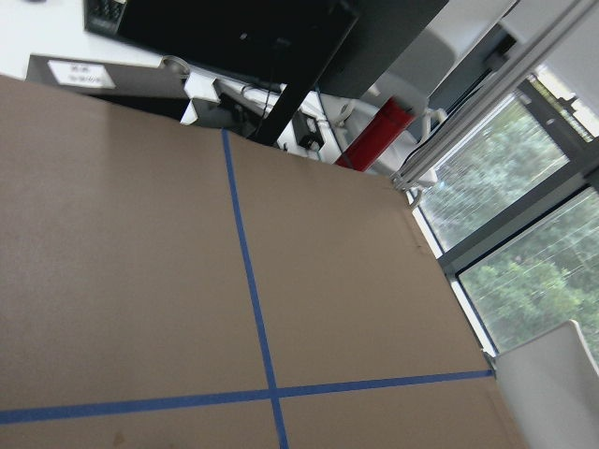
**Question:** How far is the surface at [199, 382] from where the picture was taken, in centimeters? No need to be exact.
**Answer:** 42 cm

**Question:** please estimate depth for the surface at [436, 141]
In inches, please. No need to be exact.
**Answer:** 31 in

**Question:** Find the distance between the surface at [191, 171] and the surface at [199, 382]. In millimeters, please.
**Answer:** 281 mm

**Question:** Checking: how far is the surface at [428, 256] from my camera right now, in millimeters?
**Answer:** 781 mm

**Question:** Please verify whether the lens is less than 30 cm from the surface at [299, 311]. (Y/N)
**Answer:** N

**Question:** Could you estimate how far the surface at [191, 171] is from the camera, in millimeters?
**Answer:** 582 mm

